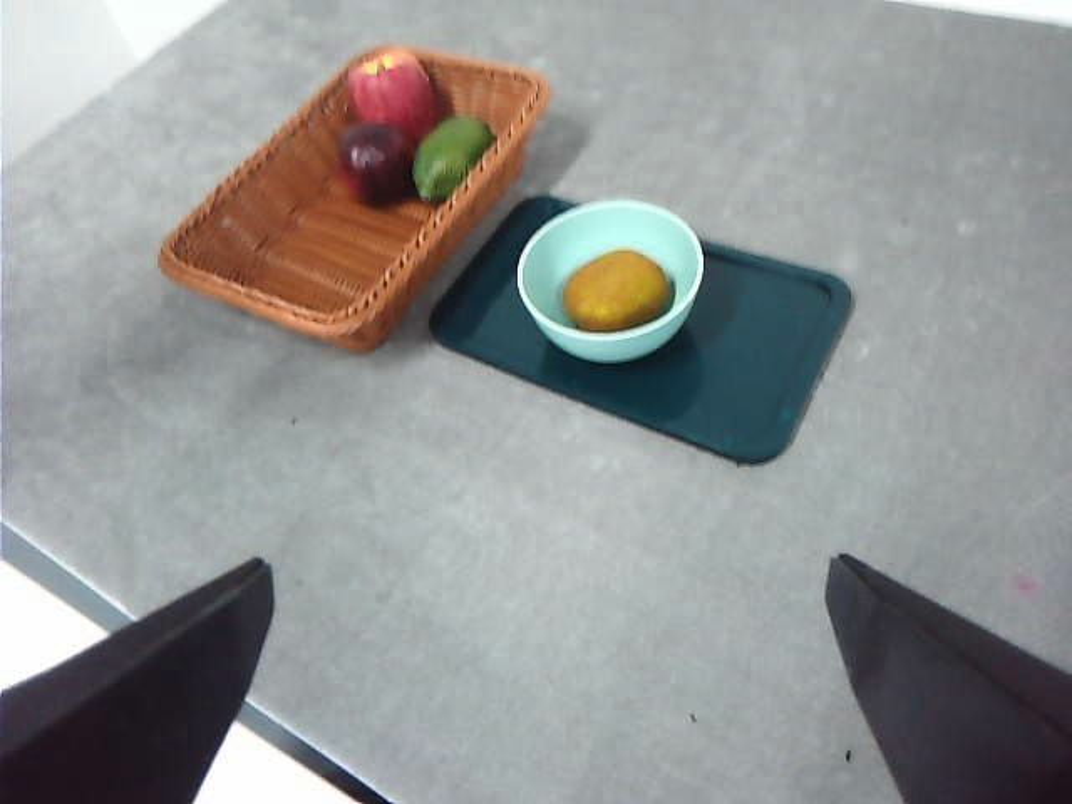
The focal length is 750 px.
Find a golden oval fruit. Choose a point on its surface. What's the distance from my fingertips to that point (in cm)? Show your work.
Where the fingertips would meet: at (555, 581), depth ≈ 12.3 cm
Golden oval fruit: at (618, 287), depth ≈ 48.8 cm
Forward = object depth - fingertip depth = 48.8 - 12.3 = 36.5 cm
Right of the fingertips ≈ 4.4 cm
Down from the fingertips ≈ -10.3 cm
Total distance = √(forward² + right² + down²) = √(36.5² + 4.4² + (-10.3)²) = 38.2 cm
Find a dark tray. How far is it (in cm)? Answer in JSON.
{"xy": [762, 360], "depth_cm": 49.5}
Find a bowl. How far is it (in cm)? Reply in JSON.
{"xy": [551, 302], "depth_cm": 51.2}
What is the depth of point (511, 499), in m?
0.464
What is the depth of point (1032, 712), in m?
0.077
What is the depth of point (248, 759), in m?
0.397
